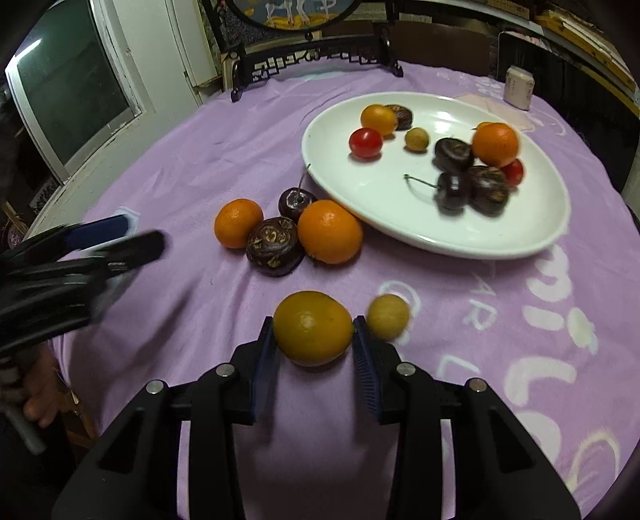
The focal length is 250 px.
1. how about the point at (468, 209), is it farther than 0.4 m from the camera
no
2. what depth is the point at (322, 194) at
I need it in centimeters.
19.7
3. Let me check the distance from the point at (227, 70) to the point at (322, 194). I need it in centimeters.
150.8
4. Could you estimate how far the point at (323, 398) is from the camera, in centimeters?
11.6
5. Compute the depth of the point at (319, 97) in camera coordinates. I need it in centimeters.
33.4
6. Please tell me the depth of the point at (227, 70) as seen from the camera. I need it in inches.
42.6
